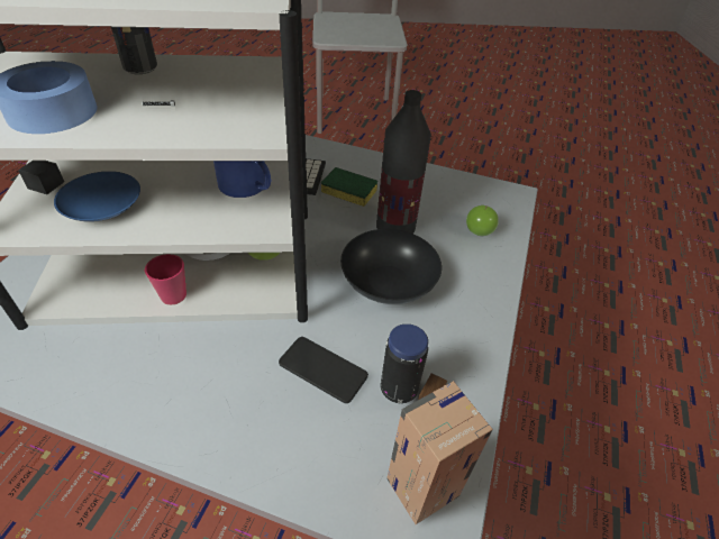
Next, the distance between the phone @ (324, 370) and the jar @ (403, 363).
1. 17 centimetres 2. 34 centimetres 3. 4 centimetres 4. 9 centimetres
1
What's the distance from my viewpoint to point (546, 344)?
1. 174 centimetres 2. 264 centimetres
1
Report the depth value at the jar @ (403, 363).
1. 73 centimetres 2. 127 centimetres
1
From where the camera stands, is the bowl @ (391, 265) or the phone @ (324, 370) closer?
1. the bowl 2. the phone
2
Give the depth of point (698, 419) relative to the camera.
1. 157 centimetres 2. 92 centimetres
1
